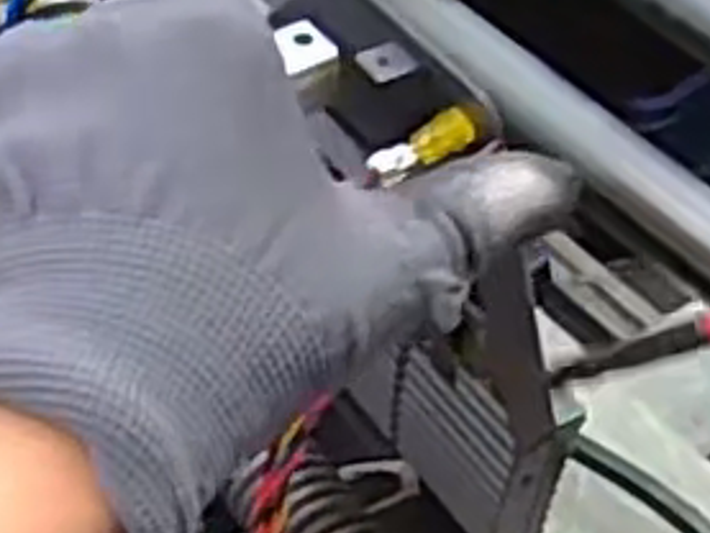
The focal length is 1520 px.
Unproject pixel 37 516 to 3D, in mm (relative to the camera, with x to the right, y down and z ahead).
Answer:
(-51, 40, 243)

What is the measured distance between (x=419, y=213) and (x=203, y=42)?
0.188 ft

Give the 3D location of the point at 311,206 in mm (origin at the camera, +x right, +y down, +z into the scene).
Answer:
(-8, -12, 296)

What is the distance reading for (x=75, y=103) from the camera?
0.286 meters

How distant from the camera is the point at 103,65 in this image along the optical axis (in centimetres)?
29.0

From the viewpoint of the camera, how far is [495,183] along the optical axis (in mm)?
325

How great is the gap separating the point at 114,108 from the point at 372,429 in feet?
0.885

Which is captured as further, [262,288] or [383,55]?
[383,55]

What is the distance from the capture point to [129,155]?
0.279 m

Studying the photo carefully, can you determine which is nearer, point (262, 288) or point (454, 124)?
point (262, 288)

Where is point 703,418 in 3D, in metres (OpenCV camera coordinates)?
(0.215, 0.094, 0.984)

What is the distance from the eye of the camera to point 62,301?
260 millimetres

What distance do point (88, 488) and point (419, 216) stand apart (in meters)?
0.099

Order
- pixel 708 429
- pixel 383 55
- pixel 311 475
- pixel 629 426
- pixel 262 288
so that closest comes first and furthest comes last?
pixel 262 288 → pixel 383 55 → pixel 311 475 → pixel 629 426 → pixel 708 429

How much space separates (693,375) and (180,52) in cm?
74.6

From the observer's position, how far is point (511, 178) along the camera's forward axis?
1.079 ft

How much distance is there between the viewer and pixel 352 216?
0.304 m

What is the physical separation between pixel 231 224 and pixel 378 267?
3.3 centimetres

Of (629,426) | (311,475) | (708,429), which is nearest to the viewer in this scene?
(311,475)

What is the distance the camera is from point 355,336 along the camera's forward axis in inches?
11.43

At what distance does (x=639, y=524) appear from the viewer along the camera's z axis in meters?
0.635

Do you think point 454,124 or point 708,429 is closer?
point 454,124
